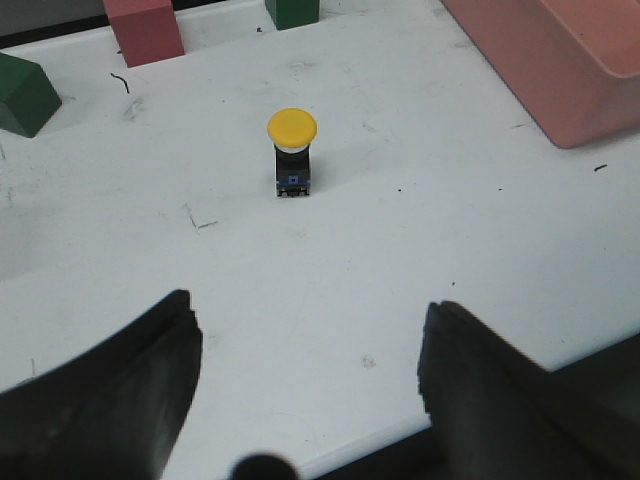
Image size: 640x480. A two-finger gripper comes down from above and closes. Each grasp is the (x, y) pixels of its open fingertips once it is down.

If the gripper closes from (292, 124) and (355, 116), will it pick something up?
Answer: No

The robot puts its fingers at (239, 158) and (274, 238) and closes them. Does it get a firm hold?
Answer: No

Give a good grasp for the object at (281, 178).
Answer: [[256, 150], [329, 149]]

